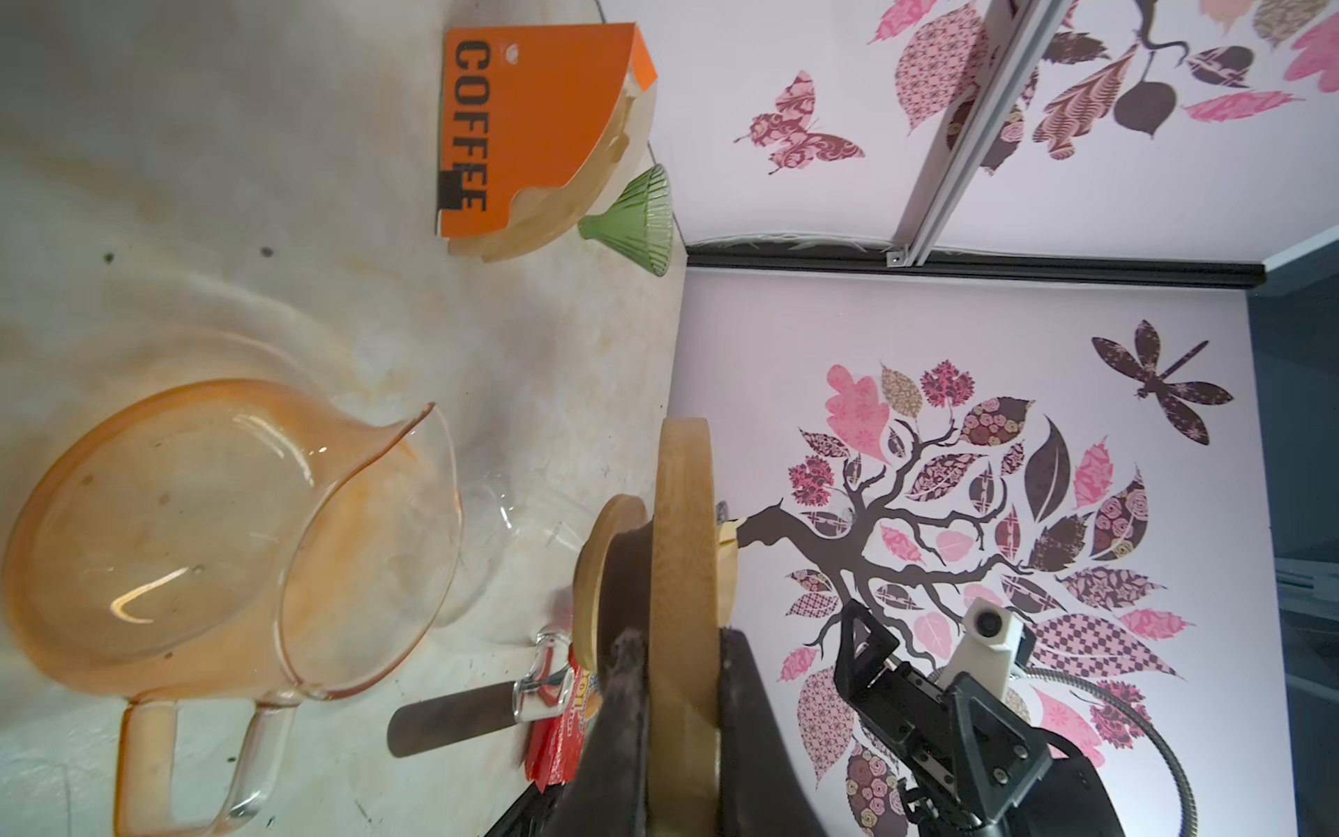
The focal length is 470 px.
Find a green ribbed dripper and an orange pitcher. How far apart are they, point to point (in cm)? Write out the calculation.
Green ribbed dripper: pixel (634, 228), depth ≈ 41.5 cm
Orange pitcher: pixel (155, 527), depth ≈ 16.3 cm
Offset across the image ≈ 23.3 cm
Depth offset = 41.5 - 16.3 = 25.2 cm
Distance = sqrt(offset across the image^2 + depth offset^2) = sqrt(23.3^2 + 25.2^2) = 34.3 cm
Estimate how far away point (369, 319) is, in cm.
24.0
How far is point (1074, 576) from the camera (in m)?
0.74
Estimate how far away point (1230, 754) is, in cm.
65.8
